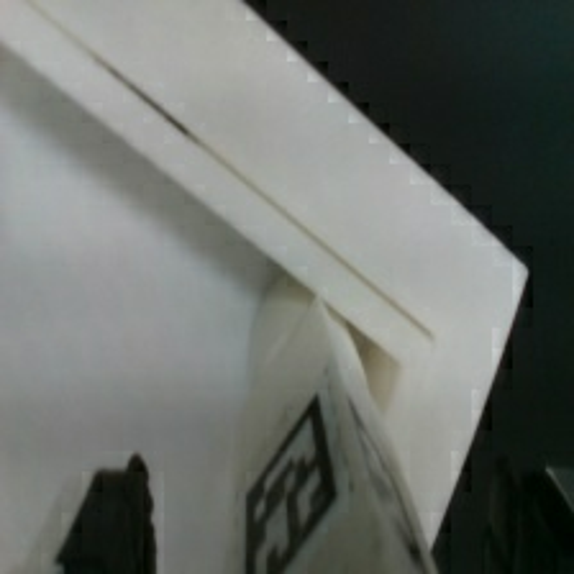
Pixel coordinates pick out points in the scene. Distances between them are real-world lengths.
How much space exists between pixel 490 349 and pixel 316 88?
0.218 feet

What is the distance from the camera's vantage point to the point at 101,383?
133 millimetres

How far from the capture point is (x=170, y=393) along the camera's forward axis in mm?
137

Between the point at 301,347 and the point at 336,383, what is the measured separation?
1.9 centimetres

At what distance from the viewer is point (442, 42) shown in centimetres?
12.8

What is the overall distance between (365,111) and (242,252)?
0.05m

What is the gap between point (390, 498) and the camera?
0.240 feet

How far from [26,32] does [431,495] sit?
12.6cm

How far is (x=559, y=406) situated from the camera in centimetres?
15.6

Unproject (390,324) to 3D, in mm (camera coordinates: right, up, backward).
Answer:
(28, -6, -112)

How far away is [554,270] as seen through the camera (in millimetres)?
146

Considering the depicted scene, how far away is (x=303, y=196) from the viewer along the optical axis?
0.339 ft

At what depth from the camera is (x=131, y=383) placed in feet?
0.44

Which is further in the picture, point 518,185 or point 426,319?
point 518,185

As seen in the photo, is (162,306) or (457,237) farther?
(162,306)

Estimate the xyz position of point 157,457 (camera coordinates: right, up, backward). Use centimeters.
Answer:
(-4.6, -3.4, -14.0)

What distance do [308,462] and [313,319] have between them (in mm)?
32

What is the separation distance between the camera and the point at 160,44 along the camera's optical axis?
94 millimetres

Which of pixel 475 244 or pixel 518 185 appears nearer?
pixel 475 244

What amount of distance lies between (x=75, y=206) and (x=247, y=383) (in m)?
0.06

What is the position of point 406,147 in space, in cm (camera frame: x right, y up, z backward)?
(3.7, 2.5, -13.2)
